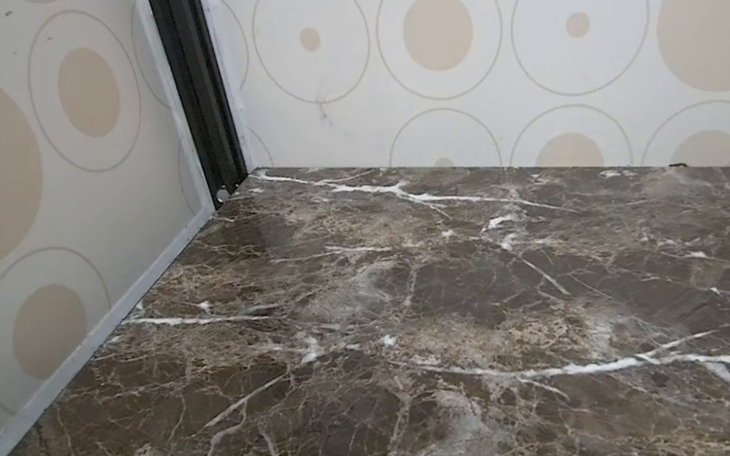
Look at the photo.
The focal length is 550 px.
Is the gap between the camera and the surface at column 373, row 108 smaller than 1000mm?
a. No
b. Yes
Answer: b. Yes
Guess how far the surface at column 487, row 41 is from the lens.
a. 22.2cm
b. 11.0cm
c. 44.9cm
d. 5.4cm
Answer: c. 44.9cm
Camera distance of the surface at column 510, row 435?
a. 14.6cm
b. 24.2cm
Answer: b. 24.2cm
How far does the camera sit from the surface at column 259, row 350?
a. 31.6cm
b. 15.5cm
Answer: a. 31.6cm
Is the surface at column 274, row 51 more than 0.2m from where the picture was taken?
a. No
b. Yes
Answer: b. Yes
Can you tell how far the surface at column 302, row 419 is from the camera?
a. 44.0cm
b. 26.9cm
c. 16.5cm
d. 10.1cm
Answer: b. 26.9cm
